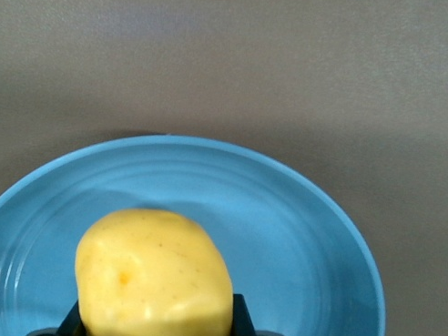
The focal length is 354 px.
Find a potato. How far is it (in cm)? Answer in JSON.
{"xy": [153, 300], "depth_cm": 12.0}
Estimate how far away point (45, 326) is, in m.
0.173
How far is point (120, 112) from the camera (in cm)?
15.1
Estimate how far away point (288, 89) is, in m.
0.150
